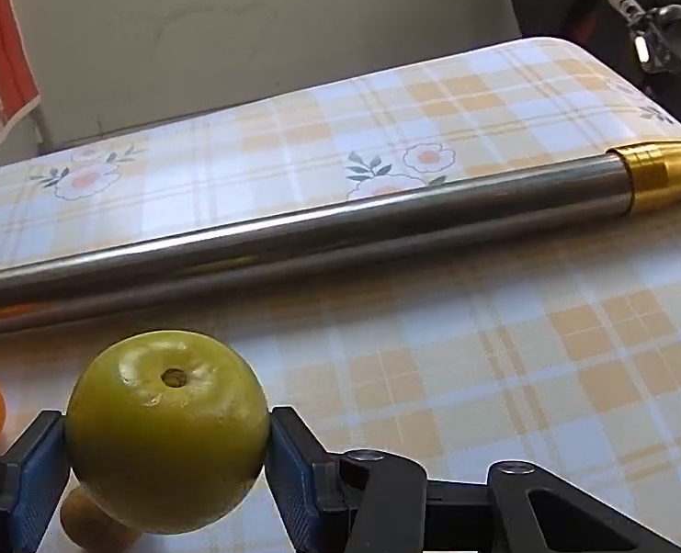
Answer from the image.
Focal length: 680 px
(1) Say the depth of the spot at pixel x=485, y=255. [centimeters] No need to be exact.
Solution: about 28 centimeters
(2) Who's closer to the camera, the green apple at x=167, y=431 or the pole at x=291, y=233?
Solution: the green apple
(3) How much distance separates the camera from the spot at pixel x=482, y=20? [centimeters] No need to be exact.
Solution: about 139 centimeters
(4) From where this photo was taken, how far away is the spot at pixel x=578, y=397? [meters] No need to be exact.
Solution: about 0.23 meters
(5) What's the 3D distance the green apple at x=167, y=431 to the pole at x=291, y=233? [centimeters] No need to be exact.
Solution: about 16 centimeters
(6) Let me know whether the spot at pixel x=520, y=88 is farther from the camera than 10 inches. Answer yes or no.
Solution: yes
